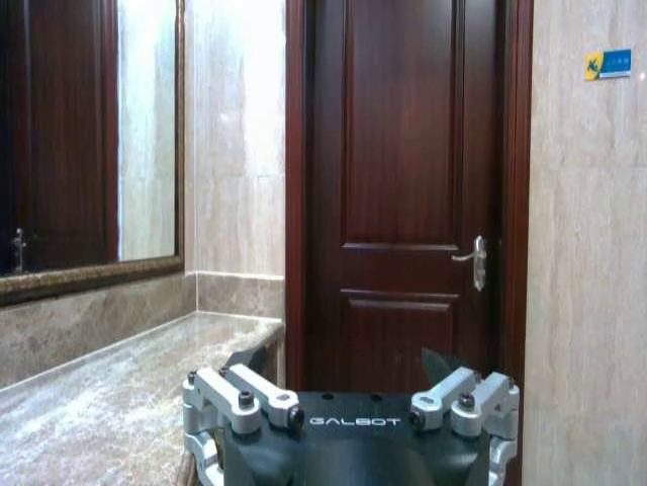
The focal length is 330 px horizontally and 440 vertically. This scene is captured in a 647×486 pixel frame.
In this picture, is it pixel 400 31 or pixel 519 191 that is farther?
pixel 400 31

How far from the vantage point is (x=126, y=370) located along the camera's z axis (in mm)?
774

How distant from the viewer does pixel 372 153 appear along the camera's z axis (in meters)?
1.268

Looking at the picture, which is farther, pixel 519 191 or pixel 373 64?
pixel 373 64

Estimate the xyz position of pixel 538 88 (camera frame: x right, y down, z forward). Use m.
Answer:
(0.680, -0.385, 1.062)

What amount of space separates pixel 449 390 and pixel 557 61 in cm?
124.5

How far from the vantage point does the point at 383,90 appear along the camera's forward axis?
1261mm

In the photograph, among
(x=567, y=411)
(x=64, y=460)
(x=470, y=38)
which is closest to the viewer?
(x=64, y=460)

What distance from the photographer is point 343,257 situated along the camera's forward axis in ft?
4.226

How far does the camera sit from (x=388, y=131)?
1.256 m

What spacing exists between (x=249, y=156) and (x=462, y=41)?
85.7 cm

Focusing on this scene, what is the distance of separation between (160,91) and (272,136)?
491 millimetres

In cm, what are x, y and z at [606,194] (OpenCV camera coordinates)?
(86.9, -12.2, 102.4)

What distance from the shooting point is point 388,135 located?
1256mm

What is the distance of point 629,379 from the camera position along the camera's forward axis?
1.015m

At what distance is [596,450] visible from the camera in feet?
3.387

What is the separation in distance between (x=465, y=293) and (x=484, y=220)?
0.209 m

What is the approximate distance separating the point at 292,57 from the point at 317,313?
73.4cm

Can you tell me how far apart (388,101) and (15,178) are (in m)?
1.199

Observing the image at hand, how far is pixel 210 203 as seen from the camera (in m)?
1.308

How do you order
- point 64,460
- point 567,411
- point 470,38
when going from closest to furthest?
point 64,460
point 567,411
point 470,38

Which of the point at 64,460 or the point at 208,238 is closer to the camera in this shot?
the point at 64,460

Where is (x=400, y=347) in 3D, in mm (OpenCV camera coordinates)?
(273, 287, 1248)
